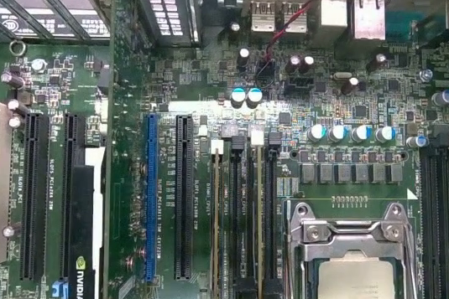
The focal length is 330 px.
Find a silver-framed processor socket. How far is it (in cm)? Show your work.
Location: (357, 273)
Edge pixels: (286, 268), (416, 271)
Size in pixels = sqrt((416 - 286)**2 + (271 - 268)**2) = 130 px
Physical size ~ 7.4 cm
Distance = focal length * physical size / size in pixels = 330 * 7.4 / 130 = 18.8 cm
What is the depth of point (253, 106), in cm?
19.3
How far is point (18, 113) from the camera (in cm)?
18.2
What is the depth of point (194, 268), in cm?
18.7
